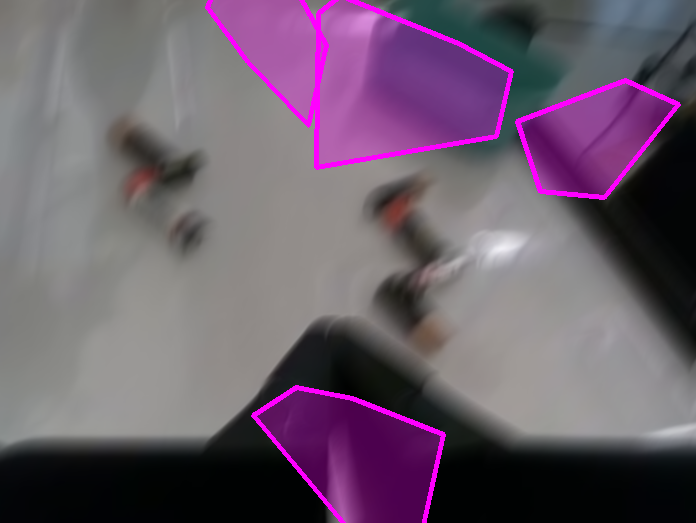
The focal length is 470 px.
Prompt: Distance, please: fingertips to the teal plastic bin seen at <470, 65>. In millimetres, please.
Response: 425

